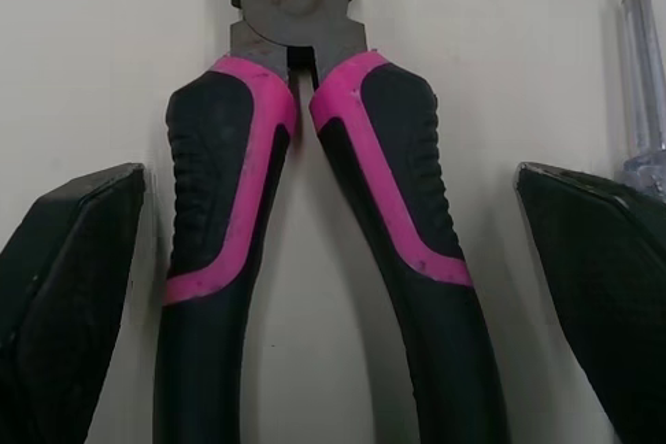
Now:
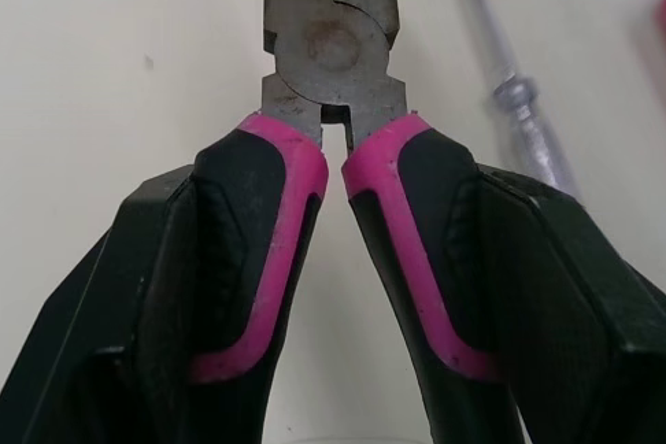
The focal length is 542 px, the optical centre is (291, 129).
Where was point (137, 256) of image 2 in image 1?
on the gripper
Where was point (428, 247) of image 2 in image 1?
on the gripper
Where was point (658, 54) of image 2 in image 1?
out of view
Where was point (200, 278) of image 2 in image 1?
on the gripper
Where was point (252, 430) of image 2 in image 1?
on the gripper
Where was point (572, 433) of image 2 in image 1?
on the gripper
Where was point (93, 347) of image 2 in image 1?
on the gripper
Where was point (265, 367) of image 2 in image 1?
on the gripper
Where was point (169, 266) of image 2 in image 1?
on the gripper
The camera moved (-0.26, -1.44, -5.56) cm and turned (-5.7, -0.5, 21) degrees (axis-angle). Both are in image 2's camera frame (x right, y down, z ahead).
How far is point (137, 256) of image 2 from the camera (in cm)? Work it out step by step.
Same point in image 1: it moves with the camera, so can't triangulate
Depth by eye: about 6.0 cm
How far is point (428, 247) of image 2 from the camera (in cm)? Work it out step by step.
Same point in image 1: it moves with the camera, so can't triangulate
Depth by eye: about 7.3 cm
